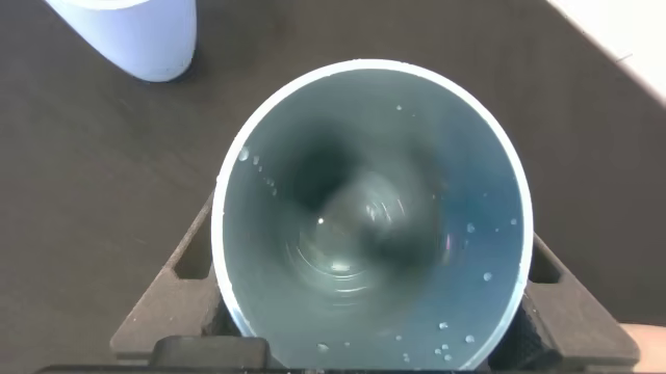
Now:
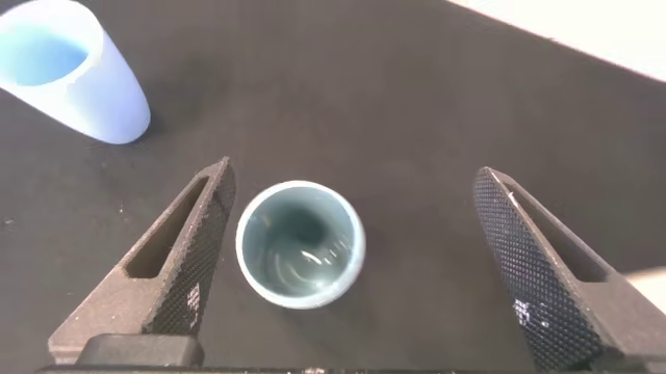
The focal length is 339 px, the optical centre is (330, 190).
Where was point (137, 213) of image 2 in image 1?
[169, 175]
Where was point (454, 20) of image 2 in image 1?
[539, 14]
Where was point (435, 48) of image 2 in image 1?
[517, 43]
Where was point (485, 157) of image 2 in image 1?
[543, 175]
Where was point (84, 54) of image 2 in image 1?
out of view
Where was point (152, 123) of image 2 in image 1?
[195, 60]
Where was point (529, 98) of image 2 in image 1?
[592, 120]
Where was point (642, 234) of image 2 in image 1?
[657, 273]
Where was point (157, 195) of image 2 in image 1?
[195, 156]
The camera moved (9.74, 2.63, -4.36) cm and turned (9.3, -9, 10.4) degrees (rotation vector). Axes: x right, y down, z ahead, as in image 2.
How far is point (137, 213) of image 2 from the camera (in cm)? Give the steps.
Match in image 1: (169, 175)
Lens distortion: small
With the camera's turn undone = (169, 175) rotated by (-9.3, 9, -10.4) degrees = (233, 253)
Parallax in x = 233 - 137 = 96 px
Pixels from centre = 233 - 330 = -97 px
Depth = (focal length · move right - pixels from centre · move ahead) / parallax = (339 · 9.74 - (-97) · (-4.36)) / 96 = (3301.86 - 422.92) / 96 = 2878.94 / 96 = 30.0 cm
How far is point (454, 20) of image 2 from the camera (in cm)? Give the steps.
Match in image 1: (539, 14)
Lens distortion: small
With the camera's turn undone = (539, 14) rotated by (-9.3, 9, -10.4) degrees = (566, 25)
Parallax in x = 566 - 454 = 112 px
Pixels from centre = 566 - 330 = 236 px
Depth = (focal length · move right - pixels from centre · move ahead) / parallax = (339 · 9.74 - 236 · (-4.36)) / 112 = (3301.86 - (-1028.96)) / 112 = 4330.82 / 112 = 38.7 cm
